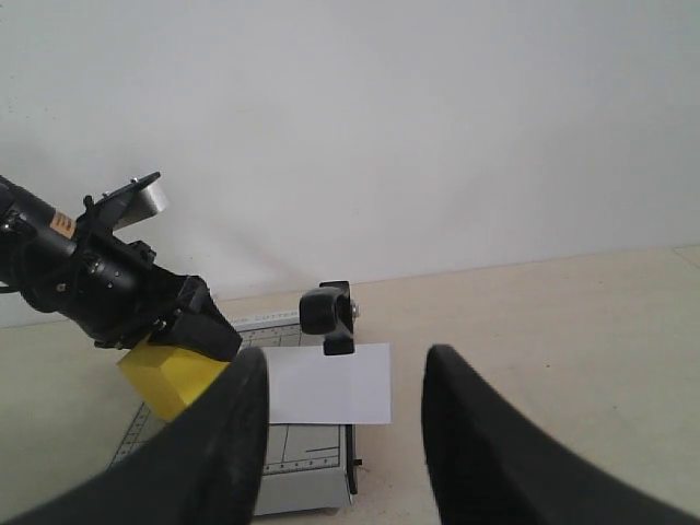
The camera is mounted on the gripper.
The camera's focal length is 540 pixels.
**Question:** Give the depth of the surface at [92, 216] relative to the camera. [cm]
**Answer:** 35.2 cm.

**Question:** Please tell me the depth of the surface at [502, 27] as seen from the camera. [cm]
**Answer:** 58.1 cm.

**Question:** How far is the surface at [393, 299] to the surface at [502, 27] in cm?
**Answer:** 33.2 cm.

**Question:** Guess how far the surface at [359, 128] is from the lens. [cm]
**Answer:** 62.6 cm.

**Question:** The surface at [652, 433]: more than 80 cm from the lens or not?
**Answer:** Nope.

